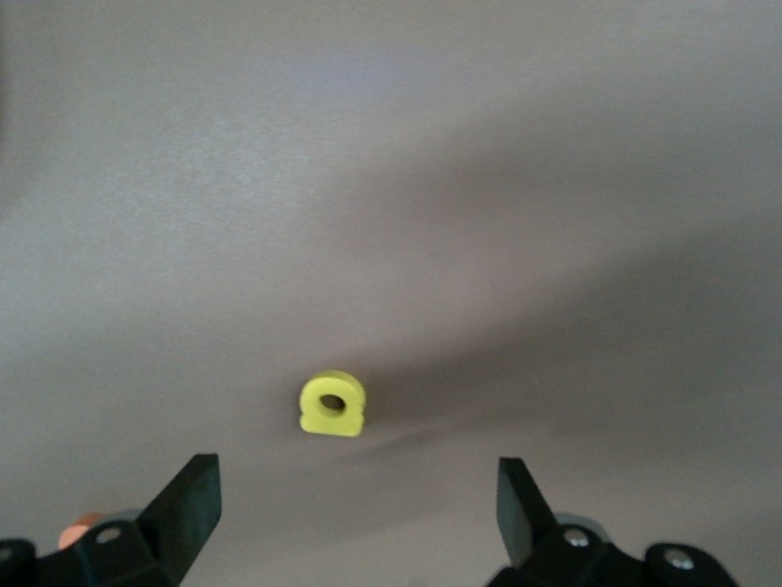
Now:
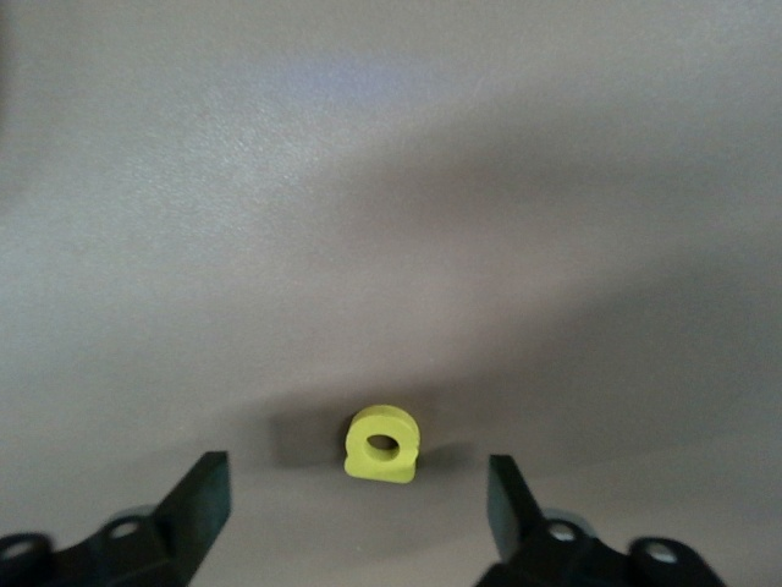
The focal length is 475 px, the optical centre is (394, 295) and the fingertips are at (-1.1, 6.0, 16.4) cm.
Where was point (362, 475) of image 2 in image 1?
[316, 430]
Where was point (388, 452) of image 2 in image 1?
[338, 410]
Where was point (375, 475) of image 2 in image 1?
[327, 430]
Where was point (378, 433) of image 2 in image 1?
[327, 393]
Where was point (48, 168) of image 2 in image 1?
[42, 176]
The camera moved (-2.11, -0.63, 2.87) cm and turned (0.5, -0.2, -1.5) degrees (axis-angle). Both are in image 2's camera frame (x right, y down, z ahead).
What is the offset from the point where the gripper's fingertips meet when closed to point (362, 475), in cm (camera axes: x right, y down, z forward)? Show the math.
Match in image 1: (316, 430)
Lens distortion: small
Corrected for the turn = (316, 430) rotated by (-0.5, 0.2, 1.5) degrees = (314, 432)
Disparity in x = 314 - 362 = -48 px
Pixels from centre = 314 - 394 = -80 px
Depth = (focal length * move right - pixels from centre * move ahead) / disparity = (475 * (-2.11) - (-80) * 2.87) / (-48) = (-1002.25 - (-229.6)) / (-48) = -772.65 / (-48) = 16.1 cm
Right of the camera = (x - centre x) * depth / focal length = (362 - 394) * 16.1 / 475 = -1.1 cm
Down from the camera = (y - centre y) * depth / focal length = (475 - 295) * 16.1 / 475 = 6.1 cm
Offset = (right, down, depth) - fingertips = (-1.1, 6.1, 16.1) - (-1.1, 6.0, 16.4) = (0.0, 0.1, -0.3) cm
Between the fingers? yes
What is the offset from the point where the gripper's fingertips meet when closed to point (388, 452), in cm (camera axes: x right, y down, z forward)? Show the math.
Match in image 1: (338, 410)
Lens distortion: small
Corrected for the turn = (338, 410) rotated by (-0.5, 0.2, 1.5) degrees = (337, 413)
Disparity in x = 337 - 388 = -51 px
Pixels from centre = 337 - 394 = -57 px
Depth = (focal length * move right - pixels from centre * move ahead) / disparity = (475 * (-2.11) - (-57) * 2.87) / (-51) = (-1002.25 - (-163.59)) / (-51) = -838.66 / (-51) = 16.4 cm
Right of the camera = (x - centre x) * depth / focal length = (388 - 394) * 16.4 / 475 = -0.2 cm
Down from the camera = (y - centre y) * depth / focal length = (452 - 295) * 16.4 / 475 = 5.4 cm
Offset = (right, down, depth) - fingertips = (-0.2, 5.4, 16.4) - (-1.1, 6.0, 16.4) = (0.9, -0.6, 0.0) cm
Between the fingers? yes
